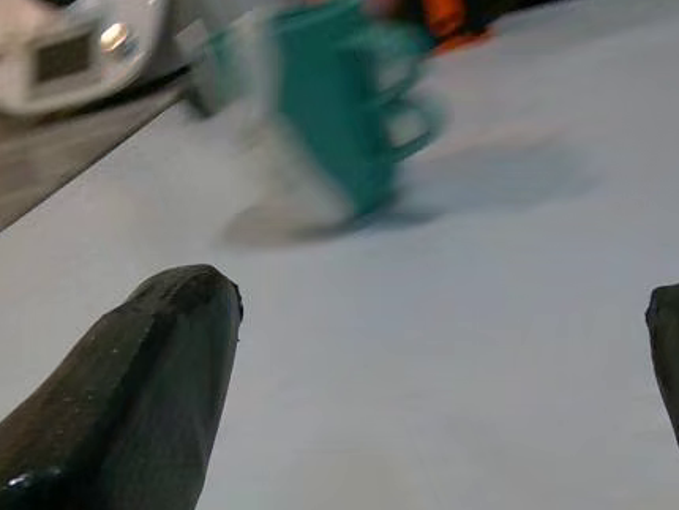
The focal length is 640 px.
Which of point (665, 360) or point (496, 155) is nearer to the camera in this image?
point (665, 360)

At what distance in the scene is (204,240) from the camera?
1.180ft

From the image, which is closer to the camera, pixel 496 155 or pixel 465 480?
pixel 465 480

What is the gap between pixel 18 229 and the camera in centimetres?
49.6

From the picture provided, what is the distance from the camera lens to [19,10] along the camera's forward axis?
90.4 centimetres

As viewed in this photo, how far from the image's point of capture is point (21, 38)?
2.937ft

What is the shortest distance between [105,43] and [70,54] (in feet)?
0.179

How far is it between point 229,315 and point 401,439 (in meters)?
0.094

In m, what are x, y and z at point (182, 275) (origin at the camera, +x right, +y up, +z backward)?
(-0.022, -0.003, -0.091)

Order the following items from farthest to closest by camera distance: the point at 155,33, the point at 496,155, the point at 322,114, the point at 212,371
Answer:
1. the point at 155,33
2. the point at 496,155
3. the point at 322,114
4. the point at 212,371

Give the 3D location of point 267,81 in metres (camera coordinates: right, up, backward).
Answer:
(-0.029, 0.070, -0.267)

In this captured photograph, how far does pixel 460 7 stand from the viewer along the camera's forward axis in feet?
1.898

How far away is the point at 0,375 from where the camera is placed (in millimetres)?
293

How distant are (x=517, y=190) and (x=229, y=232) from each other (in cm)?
15.5

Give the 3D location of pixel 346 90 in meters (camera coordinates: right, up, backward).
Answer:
(0.003, 0.068, -0.273)

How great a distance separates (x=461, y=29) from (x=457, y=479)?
51.1 cm

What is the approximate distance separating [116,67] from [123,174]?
338mm

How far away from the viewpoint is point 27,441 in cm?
6.3

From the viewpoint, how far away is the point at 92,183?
55.4 centimetres

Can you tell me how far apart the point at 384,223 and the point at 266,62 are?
9.2 cm

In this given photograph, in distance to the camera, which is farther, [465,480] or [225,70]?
[225,70]

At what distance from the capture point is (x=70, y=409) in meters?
0.066

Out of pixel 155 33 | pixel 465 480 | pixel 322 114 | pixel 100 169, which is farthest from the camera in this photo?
pixel 155 33
